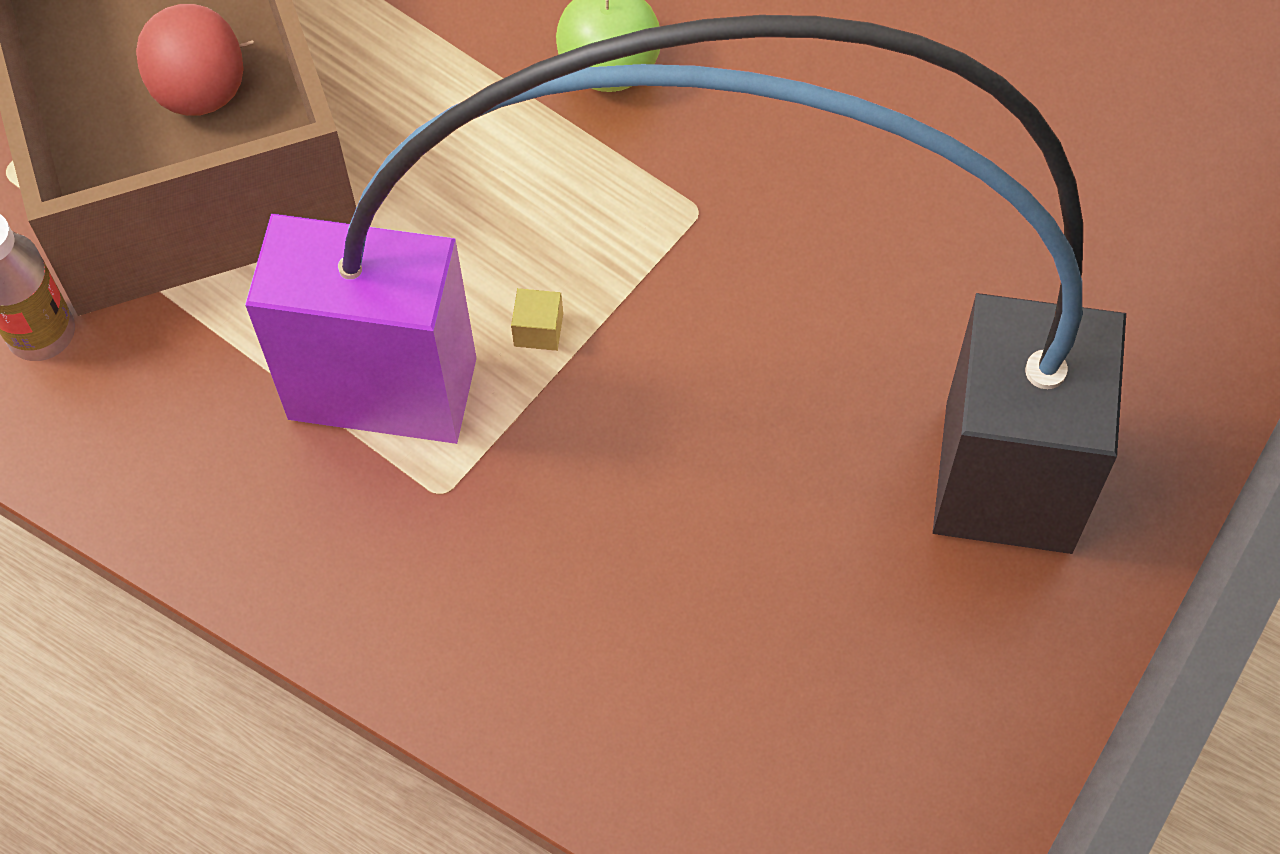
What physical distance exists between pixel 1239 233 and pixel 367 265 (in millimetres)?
605

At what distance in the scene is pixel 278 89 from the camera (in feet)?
4.768

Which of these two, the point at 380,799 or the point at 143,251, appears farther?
the point at 380,799

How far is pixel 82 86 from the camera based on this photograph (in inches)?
57.34

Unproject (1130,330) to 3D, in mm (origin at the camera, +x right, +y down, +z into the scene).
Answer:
(329, -65, 1363)

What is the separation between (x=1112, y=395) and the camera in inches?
46.24

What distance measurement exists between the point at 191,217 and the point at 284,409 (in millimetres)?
139

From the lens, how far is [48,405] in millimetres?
1347

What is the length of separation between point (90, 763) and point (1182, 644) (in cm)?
124.9

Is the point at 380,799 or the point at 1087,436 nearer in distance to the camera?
the point at 1087,436

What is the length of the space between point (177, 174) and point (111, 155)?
0.171 metres

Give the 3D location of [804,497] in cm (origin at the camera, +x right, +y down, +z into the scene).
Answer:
(10.6, 4.6, 131.1)

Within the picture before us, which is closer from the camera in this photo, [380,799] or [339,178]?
[339,178]

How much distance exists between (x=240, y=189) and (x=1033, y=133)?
21.16 inches

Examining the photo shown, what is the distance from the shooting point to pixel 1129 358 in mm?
1353

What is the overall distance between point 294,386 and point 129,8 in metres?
0.377

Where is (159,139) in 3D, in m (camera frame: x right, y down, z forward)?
(-0.340, -0.203, 1.435)

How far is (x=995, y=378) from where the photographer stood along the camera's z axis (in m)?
1.180

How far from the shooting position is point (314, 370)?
49.77 inches

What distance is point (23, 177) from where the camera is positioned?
4.208ft

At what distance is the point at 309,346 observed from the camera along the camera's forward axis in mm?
1236

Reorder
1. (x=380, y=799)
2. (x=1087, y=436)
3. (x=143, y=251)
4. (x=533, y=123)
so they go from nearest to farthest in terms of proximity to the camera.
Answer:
(x=1087, y=436) → (x=143, y=251) → (x=533, y=123) → (x=380, y=799)

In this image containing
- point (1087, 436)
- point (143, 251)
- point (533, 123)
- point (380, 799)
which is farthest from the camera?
point (380, 799)
